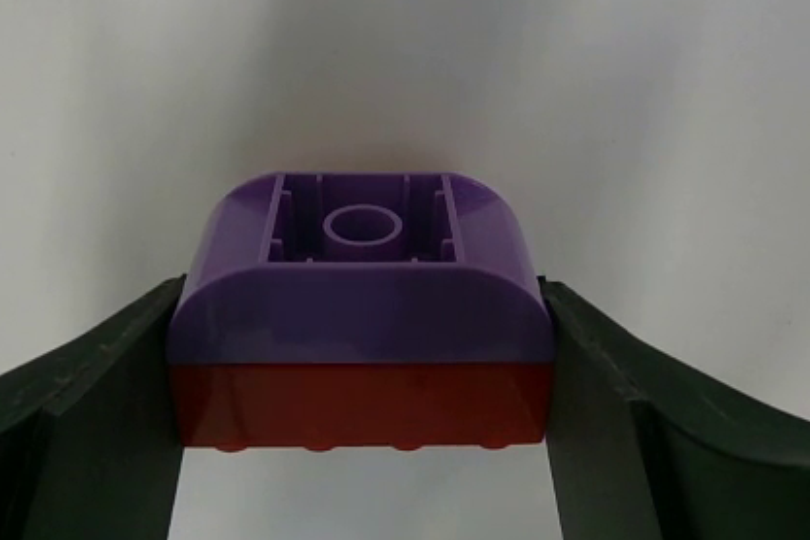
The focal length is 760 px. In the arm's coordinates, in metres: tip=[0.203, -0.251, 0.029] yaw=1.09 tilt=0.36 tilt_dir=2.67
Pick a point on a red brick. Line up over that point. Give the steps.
Red brick: pixel (362, 406)
Where the gripper would land: (367, 297)
Gap right in the image ≈ 0.000 m
Gap up in the image ≈ -0.001 m
Image right, in the arm's axes = (cos(yaw), sin(yaw)) = (cos(1.09), sin(1.09)) = (0.462, 0.887)
Image up, in the arm's axes = (-sin(yaw), cos(yaw)) = (-0.887, 0.462)
Move = gap right × image right + gap up × image up = 0.000 × (0.462, 0.887) + (-0.001) × (-0.887, 0.462) = (0.001, 0.000) m
New position = tip + move = (0.203, -0.251) + (0.001, 0.000) = (0.204, -0.251) m
Distance to move = √(0.001² + 0.000²) = 0.001 m
Lined up already (within 0.02 m)? 0.001 < 0.02, so yes
